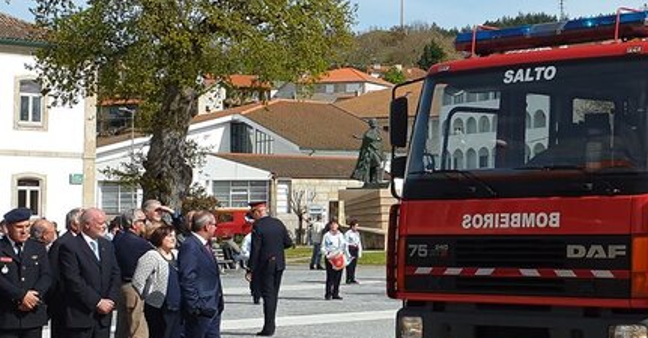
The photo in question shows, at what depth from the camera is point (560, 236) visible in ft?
24.8

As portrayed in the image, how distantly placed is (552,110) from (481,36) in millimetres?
1157

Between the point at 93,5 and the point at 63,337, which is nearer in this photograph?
the point at 63,337

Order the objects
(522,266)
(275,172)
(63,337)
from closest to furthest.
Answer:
(522,266) → (63,337) → (275,172)

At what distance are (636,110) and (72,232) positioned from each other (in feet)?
19.0

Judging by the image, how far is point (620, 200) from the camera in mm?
7352

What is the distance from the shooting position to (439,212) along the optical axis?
8269mm

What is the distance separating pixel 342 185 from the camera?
68.5 m

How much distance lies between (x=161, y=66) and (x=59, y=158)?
14.4 m

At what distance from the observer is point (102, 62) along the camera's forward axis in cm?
3653

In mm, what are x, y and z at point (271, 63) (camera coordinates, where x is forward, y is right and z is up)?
(35085, -1421, 2896)

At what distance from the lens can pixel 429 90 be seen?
8.69 m

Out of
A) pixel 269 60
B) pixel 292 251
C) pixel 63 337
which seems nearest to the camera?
pixel 63 337

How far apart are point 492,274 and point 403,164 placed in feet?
3.85

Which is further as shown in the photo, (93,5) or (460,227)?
(93,5)

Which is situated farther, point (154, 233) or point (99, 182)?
point (99, 182)

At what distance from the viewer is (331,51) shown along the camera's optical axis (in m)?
37.2

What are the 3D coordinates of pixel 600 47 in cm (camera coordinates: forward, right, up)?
(787, 175, 78)

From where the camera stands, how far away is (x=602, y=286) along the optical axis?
291 inches

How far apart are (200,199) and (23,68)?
10.8 m

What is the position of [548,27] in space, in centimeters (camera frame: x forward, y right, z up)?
(859, 154, 98)

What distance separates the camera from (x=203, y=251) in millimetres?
11883

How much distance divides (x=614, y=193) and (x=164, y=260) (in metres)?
5.54
